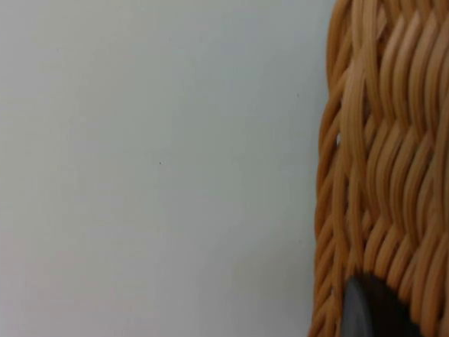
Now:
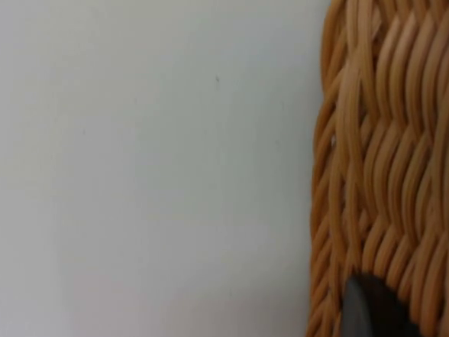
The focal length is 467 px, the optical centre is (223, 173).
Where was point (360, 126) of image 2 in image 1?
moved
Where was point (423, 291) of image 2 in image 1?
on the gripper
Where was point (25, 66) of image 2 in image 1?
out of view
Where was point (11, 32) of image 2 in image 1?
out of view
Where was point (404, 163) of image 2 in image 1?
moved
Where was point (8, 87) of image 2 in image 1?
out of view
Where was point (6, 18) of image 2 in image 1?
out of view
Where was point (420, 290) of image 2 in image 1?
on the gripper
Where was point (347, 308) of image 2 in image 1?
on the gripper
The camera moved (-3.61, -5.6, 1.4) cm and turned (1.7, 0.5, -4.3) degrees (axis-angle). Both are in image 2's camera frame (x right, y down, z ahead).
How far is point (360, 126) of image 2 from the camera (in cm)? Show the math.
Match in image 1: it moved, so can't triangulate
Depth ≈ 12.8 cm
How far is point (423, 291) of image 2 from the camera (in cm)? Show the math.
Match in image 1: it moves with the camera, so can't triangulate
Depth ≈ 10.2 cm
